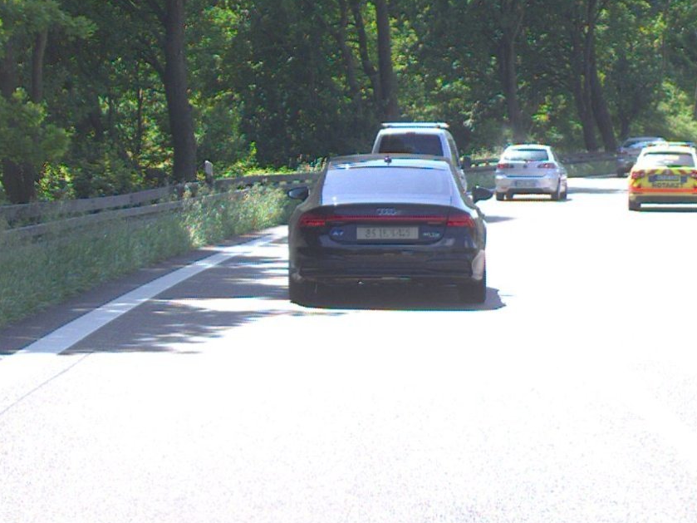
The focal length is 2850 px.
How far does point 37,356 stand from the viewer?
19.9 meters

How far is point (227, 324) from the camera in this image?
23252 mm

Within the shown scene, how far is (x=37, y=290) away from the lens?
24.1m

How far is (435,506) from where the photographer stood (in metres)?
12.0

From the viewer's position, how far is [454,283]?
26.3 metres

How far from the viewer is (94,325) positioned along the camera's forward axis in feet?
75.3

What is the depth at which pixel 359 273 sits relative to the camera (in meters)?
25.7

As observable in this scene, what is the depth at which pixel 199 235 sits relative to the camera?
38112 mm
